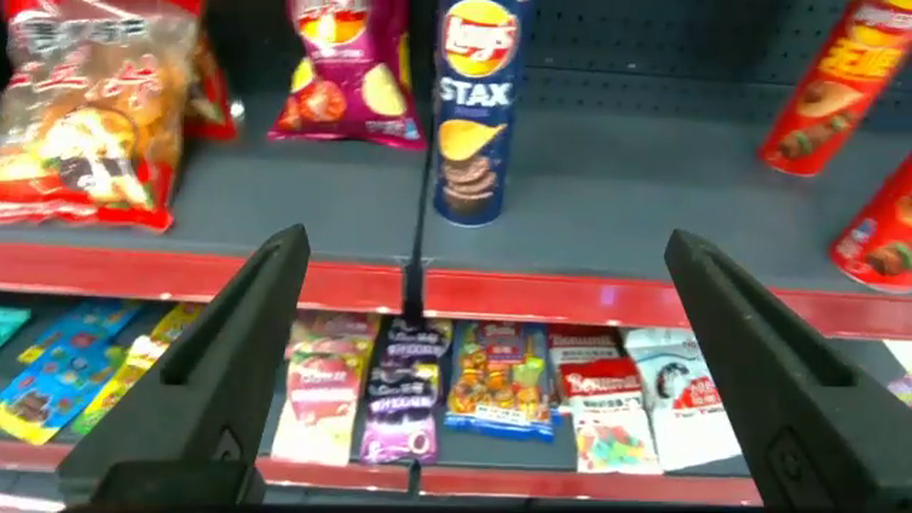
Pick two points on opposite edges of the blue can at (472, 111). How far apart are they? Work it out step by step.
Real size ≈ 5.7 cm
Edge pixels: (437, 109), (512, 114)
Apparent size = sqrt((512 - 437)^2 + (114 - 109)^2) = 75 px
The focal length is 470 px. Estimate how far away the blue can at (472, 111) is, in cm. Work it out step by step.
Distance = focal length * real size / apparent size = 470 * 5.7 / 75 = 35.7 cm
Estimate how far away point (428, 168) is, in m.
0.489
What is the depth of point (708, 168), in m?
0.523
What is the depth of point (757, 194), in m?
0.488
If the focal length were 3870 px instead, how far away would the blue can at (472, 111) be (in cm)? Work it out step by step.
Distance = focal length * real size / apparent size = 3870 * 5.7 / 75 = 294.1 cm
